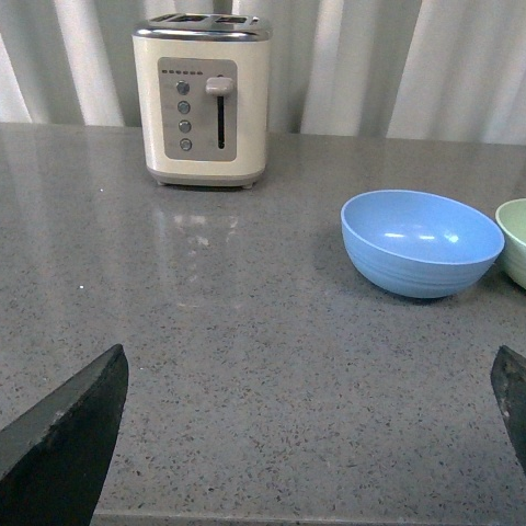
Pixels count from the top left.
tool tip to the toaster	441 mm.
